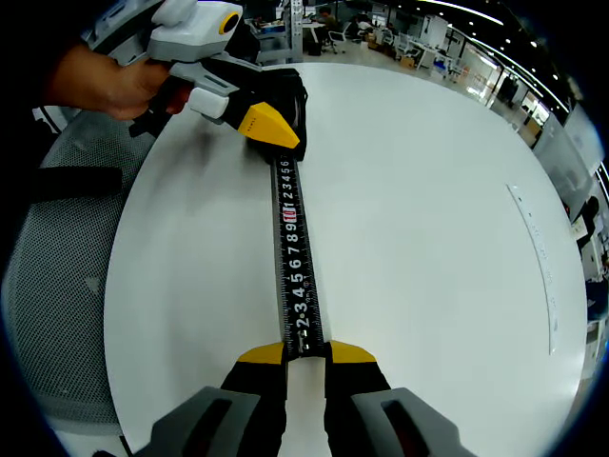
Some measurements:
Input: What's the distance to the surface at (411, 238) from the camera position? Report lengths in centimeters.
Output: 16.4 cm
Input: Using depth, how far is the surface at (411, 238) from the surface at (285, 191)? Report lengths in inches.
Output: 4.6 in
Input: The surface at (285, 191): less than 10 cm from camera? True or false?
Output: false
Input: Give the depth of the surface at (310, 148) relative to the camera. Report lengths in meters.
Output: 0.208 m
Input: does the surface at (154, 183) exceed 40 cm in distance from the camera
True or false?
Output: false
